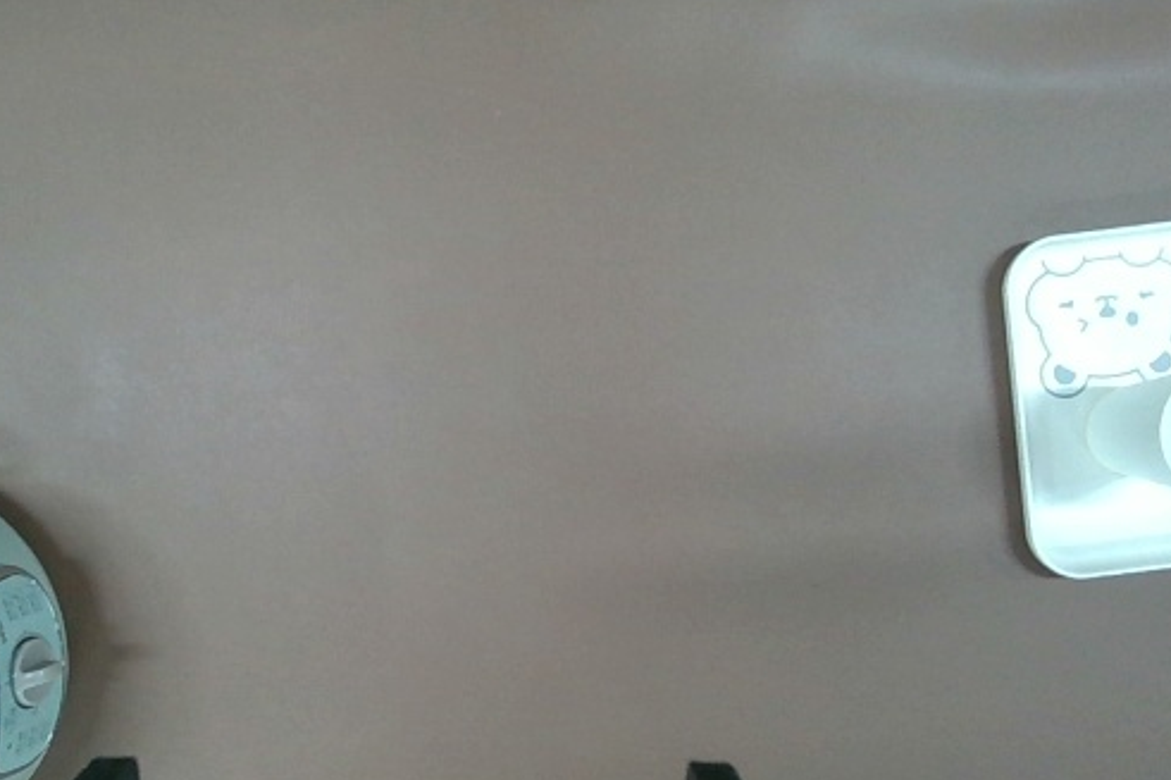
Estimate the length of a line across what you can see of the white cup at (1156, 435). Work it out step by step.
Physical span ≈ 5.9 cm
Endpoints: (1156, 380), (1156, 480)
Apparent span = 480 − 380 = 100 px
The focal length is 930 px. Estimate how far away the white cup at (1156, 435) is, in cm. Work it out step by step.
Distance from the camera = focal length × physical span / apparent span = 930 × 5.9 / 100 = 54.9 cm
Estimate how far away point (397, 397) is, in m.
0.611
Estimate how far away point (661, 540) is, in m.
0.609
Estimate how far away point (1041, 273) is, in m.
0.592
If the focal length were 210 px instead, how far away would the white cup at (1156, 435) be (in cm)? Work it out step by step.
Distance from the camera = focal length × physical span / apparent span = 210 × 5.9 / 100 = 12.4 cm
